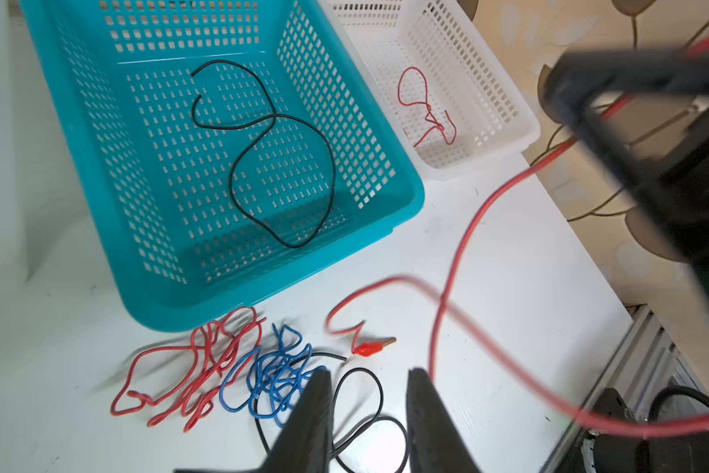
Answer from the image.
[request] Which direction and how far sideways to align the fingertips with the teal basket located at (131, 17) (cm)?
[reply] left by 26.1cm
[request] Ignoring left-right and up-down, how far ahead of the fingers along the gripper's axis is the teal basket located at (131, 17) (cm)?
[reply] 32.0cm
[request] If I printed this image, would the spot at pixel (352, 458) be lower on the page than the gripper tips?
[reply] yes
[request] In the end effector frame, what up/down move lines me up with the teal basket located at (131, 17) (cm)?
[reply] up by 12.1cm
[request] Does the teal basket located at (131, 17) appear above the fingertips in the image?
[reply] yes
